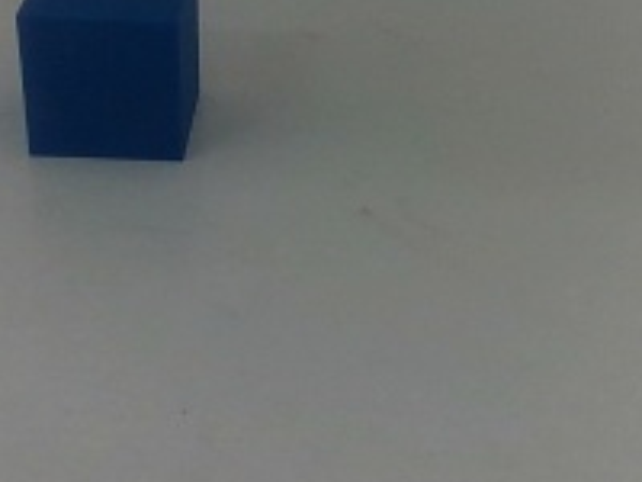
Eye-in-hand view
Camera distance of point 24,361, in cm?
38 cm
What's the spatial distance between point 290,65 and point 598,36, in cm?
13 cm
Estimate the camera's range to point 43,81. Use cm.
45 cm
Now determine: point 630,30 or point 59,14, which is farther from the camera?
point 630,30
